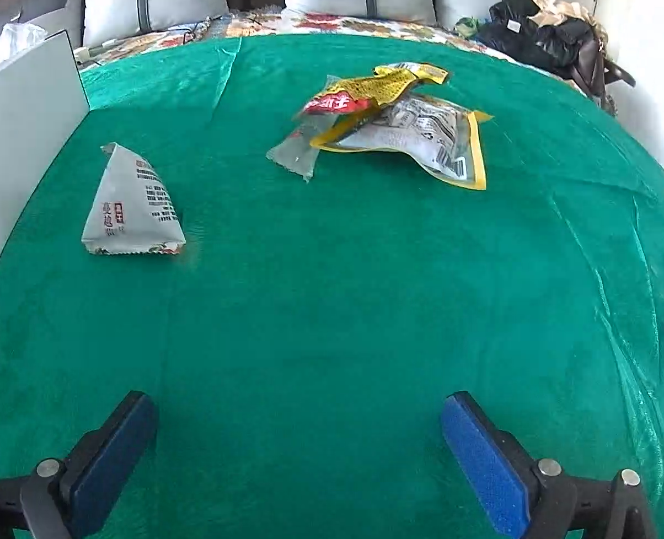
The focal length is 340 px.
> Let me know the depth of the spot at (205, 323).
Maybe 12.5 cm.
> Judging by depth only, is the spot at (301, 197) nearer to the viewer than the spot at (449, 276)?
no
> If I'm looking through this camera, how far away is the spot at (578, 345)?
It's about 13.3 cm away.
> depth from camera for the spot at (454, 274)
About 15.2 cm from the camera.
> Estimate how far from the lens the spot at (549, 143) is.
Looks like 26.8 cm.
